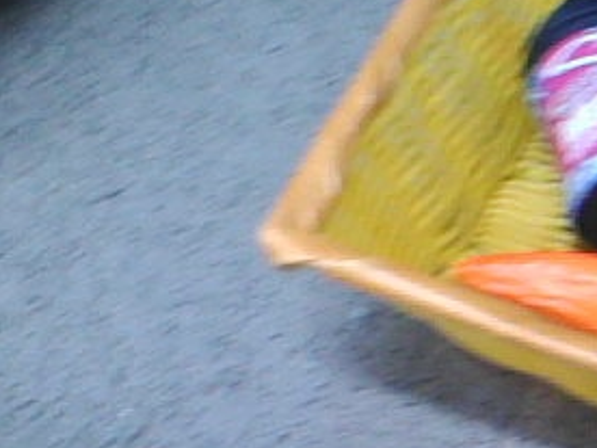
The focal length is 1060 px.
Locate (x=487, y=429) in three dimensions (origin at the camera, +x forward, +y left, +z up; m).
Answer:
(0.318, -0.058, -0.062)

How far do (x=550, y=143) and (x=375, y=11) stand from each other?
13.0 cm

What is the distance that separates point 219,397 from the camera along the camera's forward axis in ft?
1.091

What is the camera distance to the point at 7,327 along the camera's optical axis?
1.169 ft

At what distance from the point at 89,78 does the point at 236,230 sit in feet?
0.334

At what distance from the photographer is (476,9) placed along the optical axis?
1.228 feet

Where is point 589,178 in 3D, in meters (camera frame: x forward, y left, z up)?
(0.322, -0.089, 0.014)

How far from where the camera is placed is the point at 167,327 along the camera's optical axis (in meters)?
0.351

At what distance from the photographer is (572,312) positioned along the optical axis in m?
0.305

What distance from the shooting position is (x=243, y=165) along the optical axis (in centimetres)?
39.8

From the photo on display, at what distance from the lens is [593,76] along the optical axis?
34.0 centimetres

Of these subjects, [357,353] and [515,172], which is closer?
[357,353]

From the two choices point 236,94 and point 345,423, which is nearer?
point 345,423

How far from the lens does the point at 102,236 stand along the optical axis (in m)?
0.379

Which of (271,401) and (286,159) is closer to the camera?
(271,401)

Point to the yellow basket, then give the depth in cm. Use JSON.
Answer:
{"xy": [399, 24], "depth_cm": 34.4}

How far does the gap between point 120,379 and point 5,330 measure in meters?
0.045

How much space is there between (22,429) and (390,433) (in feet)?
0.369
